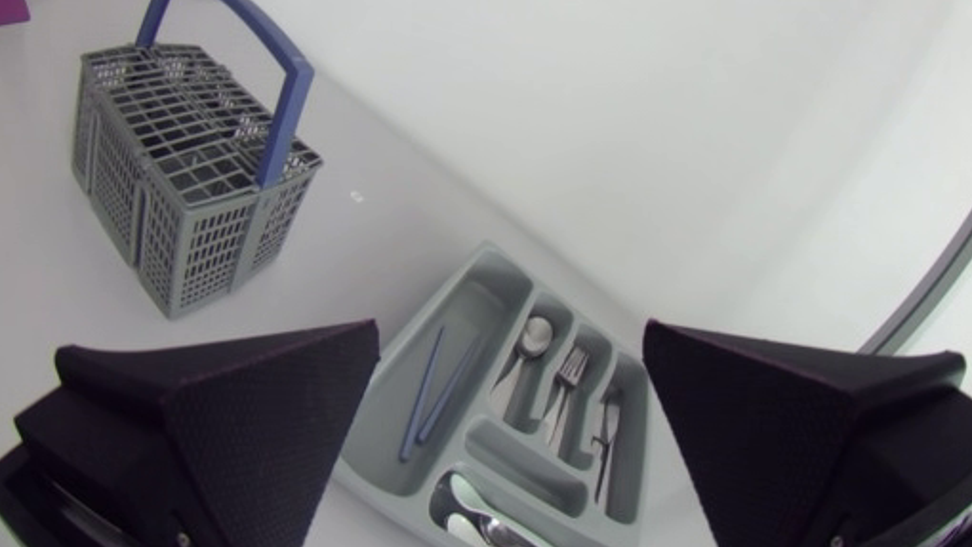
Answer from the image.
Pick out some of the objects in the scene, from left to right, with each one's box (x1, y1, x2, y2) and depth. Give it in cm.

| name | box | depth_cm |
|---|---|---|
| metal spoon | [490, 316, 555, 412] | 51.7 |
| metal fork | [541, 347, 589, 448] | 51.0 |

